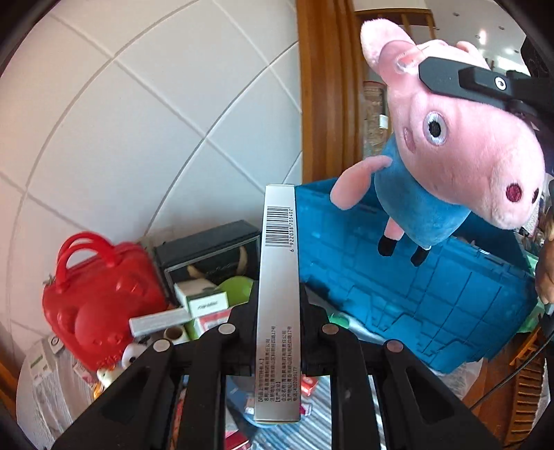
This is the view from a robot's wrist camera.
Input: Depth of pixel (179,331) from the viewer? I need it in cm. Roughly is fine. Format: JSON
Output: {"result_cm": 36}
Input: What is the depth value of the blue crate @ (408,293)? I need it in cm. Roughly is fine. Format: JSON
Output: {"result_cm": 29}
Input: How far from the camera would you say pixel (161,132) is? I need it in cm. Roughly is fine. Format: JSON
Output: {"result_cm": 49}
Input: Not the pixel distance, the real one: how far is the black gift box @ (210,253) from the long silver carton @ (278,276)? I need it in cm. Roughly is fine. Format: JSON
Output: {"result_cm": 42}
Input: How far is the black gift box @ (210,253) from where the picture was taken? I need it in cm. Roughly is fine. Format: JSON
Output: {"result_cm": 48}
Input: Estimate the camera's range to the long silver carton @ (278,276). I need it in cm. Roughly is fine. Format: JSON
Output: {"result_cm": 9}
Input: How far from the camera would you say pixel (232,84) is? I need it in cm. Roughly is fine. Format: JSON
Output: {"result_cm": 59}
